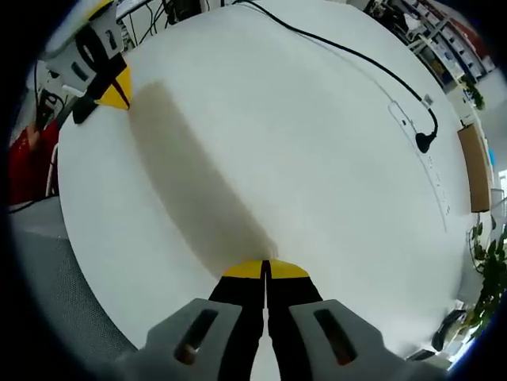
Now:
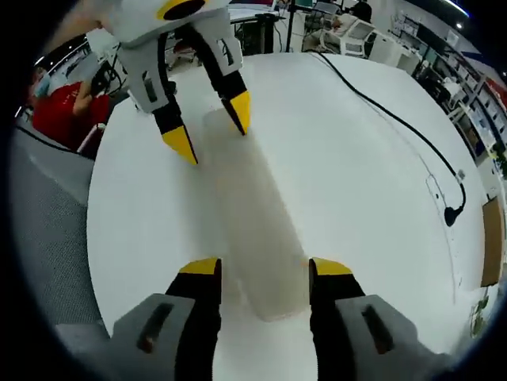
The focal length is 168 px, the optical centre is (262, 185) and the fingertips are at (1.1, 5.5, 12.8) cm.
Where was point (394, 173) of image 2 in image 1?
[351, 106]
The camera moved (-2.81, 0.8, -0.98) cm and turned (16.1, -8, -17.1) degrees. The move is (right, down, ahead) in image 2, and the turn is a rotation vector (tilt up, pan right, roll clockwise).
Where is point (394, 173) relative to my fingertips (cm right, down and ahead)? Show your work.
Same point in image 1: (351, 106)
Lens distortion: too large to triangulate
Estimated depth ≈ 19.1 cm
Right of the camera ≈ 19.4 cm
Down from the camera ≈ -1.8 cm
From the fingertips = (right, down, depth) - fingertips = (19.4, -1.8, 19.1) - (1.1, 5.5, 12.8) = (18.3, -7.3, 6.3) cm
If I closed now, would that point be between the fingertips? no
